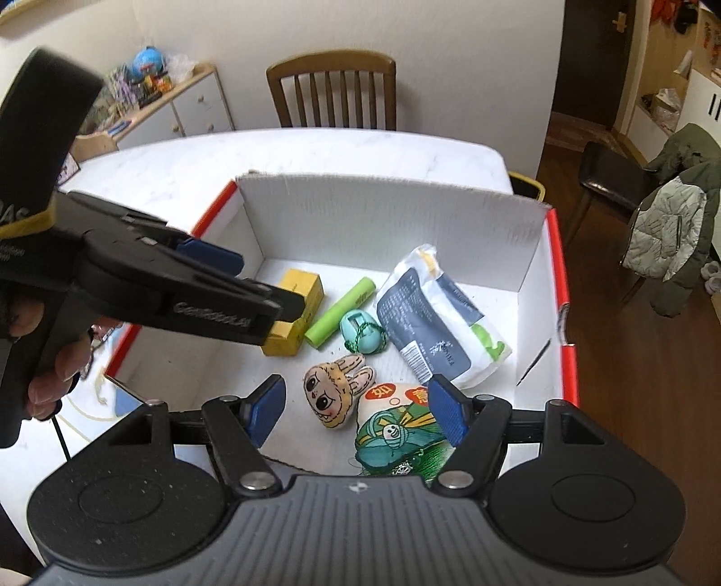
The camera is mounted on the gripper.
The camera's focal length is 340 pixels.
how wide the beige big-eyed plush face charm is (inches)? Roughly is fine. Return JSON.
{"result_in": 2}

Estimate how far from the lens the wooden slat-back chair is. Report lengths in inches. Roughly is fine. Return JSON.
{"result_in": 39}

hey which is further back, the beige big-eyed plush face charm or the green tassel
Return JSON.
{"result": "beige big-eyed plush face charm"}

